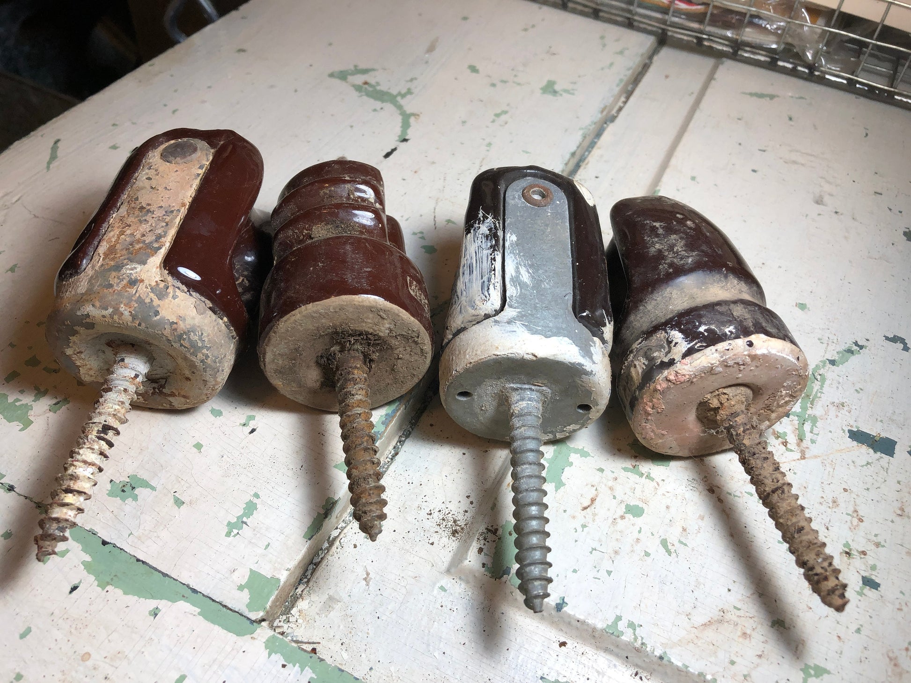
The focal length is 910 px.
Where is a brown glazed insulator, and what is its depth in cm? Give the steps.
Location: (155, 296)
Endpoints: (42, 558), (224, 132)
Span in pixels = √((224 − 42)² + (558 − 132)²) = 463 px
True span ≈ 12.0 cm
Distance = focal length × true span / span in pixels = 910 × 12.0 / 463 = 23.6 cm
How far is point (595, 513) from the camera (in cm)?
25.3
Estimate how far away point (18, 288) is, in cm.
29.4
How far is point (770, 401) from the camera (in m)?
0.243
